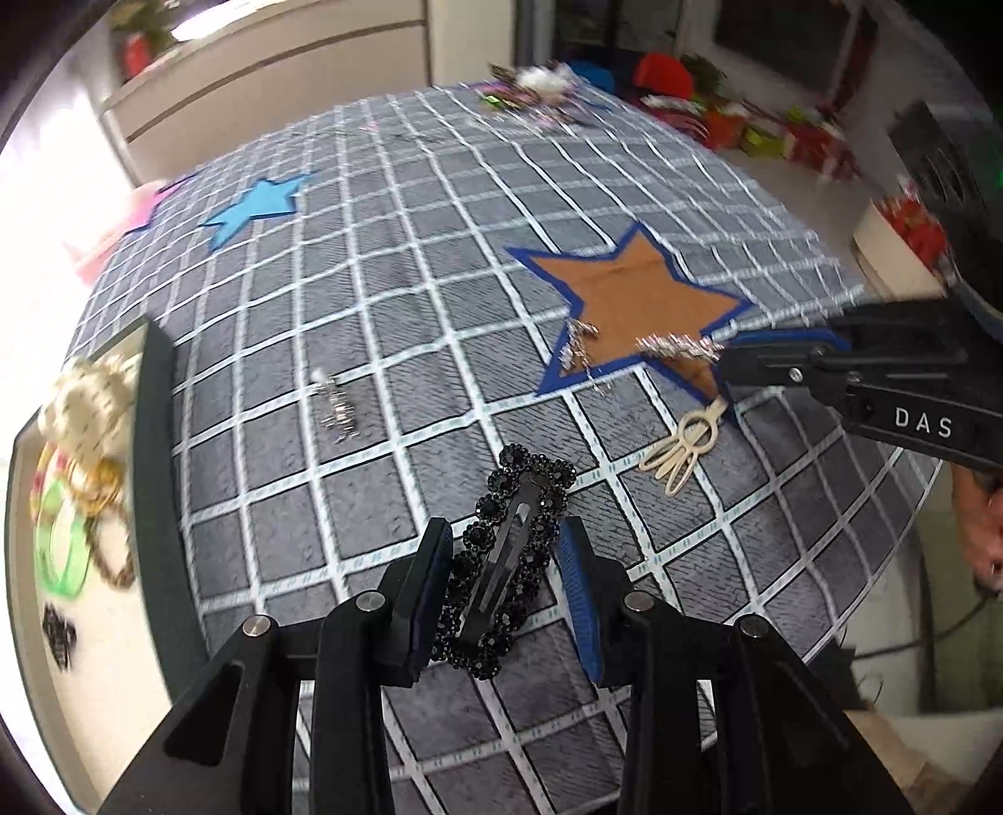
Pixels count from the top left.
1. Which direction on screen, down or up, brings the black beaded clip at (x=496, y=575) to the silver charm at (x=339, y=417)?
Up
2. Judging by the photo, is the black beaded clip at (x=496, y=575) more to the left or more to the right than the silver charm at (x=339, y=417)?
Right
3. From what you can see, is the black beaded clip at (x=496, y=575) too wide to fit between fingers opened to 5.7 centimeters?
No
